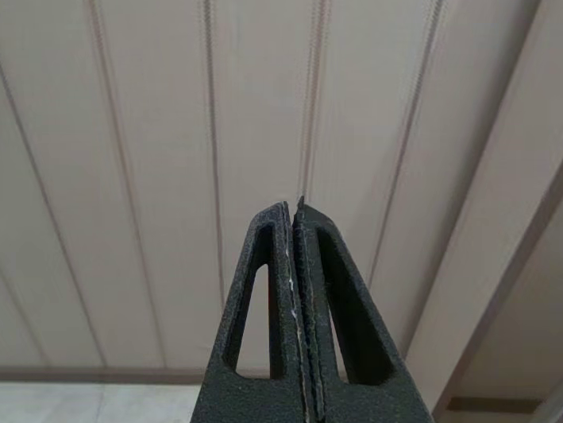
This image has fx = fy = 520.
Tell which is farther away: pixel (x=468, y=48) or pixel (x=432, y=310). Pixel (x=432, y=310).
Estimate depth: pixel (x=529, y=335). About 907 mm.
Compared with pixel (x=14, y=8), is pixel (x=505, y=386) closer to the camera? No.
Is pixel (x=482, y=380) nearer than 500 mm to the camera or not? No.
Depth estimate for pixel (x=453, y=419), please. About 1025 mm.
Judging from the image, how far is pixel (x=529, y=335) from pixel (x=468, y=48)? About 548 mm.
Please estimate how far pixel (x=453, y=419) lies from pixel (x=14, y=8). About 1005 mm.
